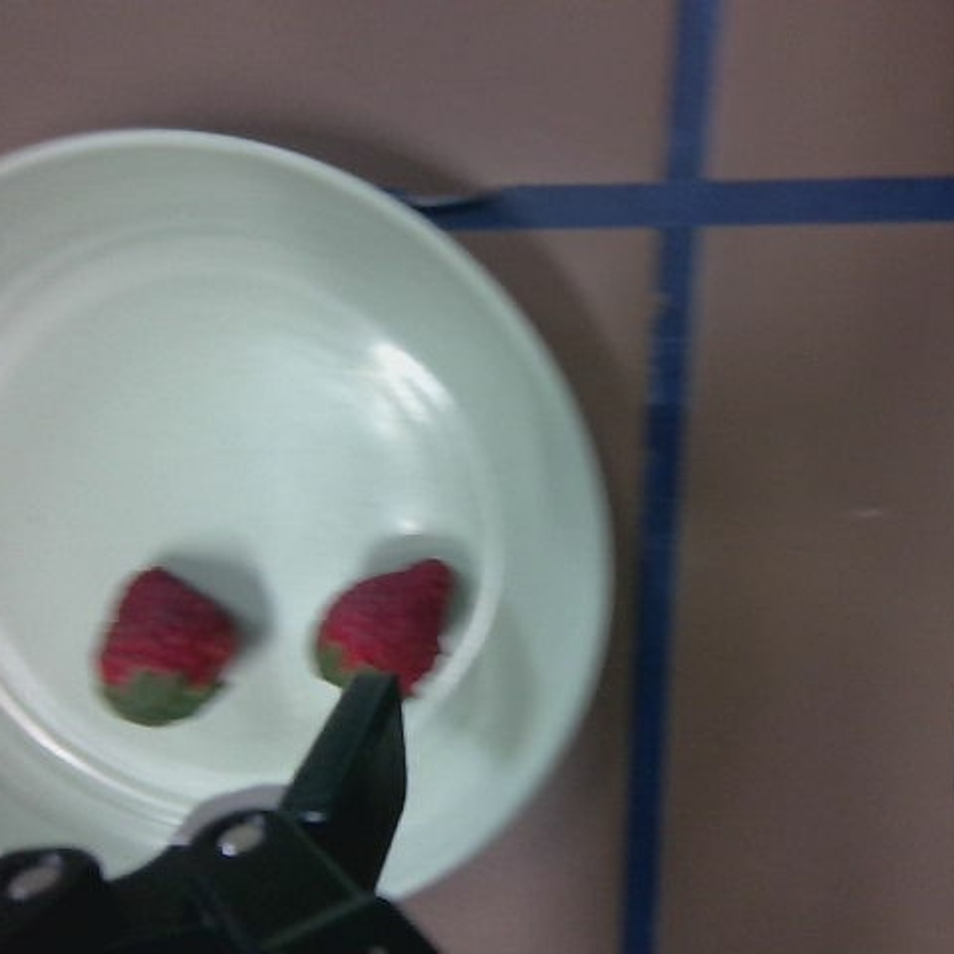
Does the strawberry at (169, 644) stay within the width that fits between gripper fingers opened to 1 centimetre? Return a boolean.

False

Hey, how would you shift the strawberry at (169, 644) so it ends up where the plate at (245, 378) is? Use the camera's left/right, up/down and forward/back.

Right: 2 centimetres, up: 6 centimetres and forward: 1 centimetre.

